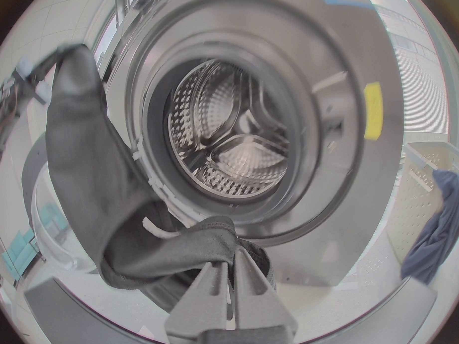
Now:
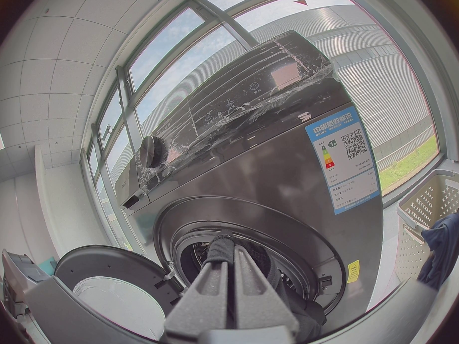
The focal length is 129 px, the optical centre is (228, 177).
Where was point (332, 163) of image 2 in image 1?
out of view
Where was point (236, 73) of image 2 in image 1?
out of view
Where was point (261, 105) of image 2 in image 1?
out of view
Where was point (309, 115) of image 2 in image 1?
out of view
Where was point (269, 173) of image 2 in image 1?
out of view
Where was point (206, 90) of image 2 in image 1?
out of view
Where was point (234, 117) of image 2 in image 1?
out of view
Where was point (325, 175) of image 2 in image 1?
out of view
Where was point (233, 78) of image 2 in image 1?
out of view
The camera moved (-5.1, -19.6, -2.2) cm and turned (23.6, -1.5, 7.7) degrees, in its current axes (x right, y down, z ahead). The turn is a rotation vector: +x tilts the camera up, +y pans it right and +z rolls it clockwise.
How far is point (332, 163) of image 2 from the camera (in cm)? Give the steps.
Match in image 1: out of view, so can't triangulate
Estimated depth ≈ 11.7 cm
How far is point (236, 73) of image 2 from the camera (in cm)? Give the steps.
Match in image 1: out of view, so can't triangulate
Estimated depth ≈ 13.6 cm
